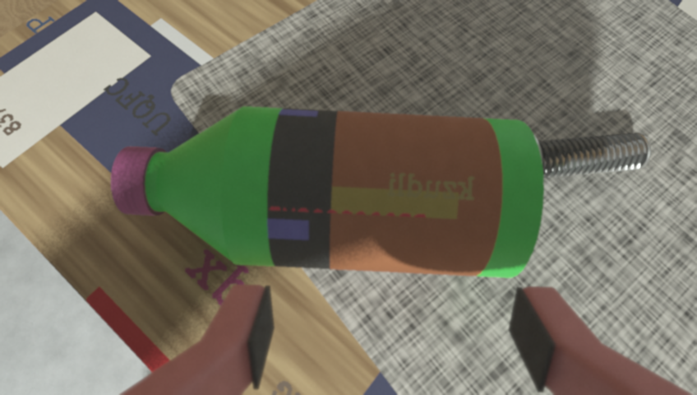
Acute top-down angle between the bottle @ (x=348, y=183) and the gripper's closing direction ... 2 degrees
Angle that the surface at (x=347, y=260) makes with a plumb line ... 14 degrees
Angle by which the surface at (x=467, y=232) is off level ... 44 degrees
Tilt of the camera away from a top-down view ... 22 degrees
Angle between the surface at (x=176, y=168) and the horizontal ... 33 degrees
